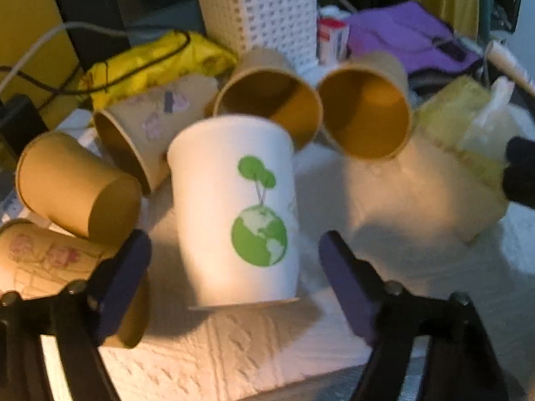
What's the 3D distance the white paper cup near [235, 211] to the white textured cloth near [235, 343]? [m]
0.077 m.
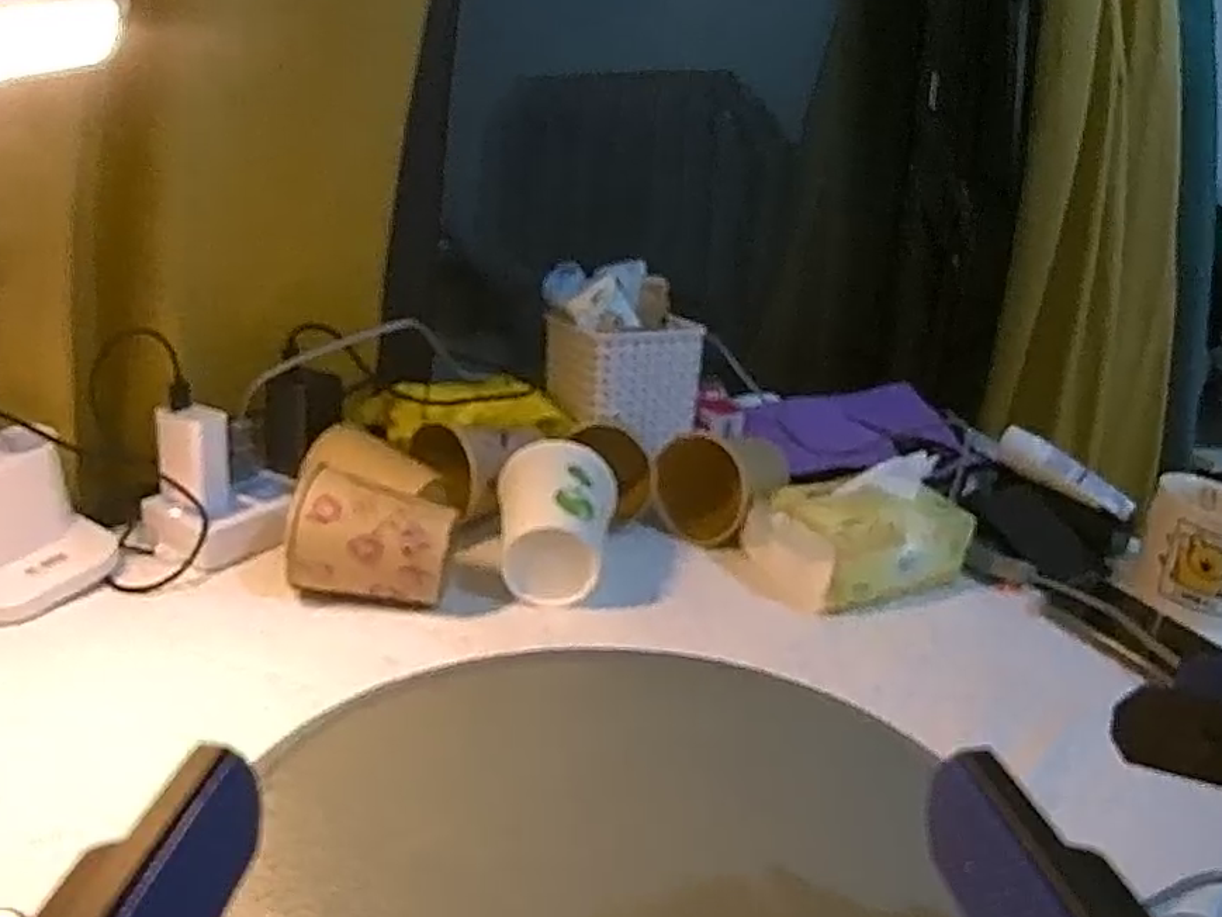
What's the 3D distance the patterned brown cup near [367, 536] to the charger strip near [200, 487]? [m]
0.130 m.
